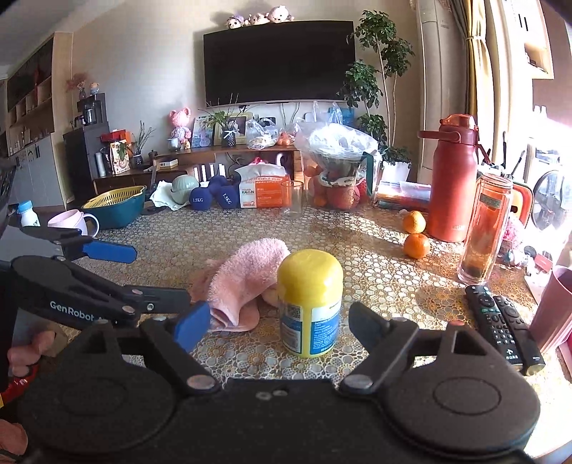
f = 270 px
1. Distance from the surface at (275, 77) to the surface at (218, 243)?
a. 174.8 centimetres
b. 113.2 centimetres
a
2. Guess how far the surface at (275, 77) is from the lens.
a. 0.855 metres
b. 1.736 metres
b
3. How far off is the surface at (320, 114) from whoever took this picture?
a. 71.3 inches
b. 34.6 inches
a
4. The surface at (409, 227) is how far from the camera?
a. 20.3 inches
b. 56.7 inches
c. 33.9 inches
a
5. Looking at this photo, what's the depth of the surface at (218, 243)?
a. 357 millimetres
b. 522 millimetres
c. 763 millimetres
b
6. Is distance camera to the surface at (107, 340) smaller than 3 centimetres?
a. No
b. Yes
a
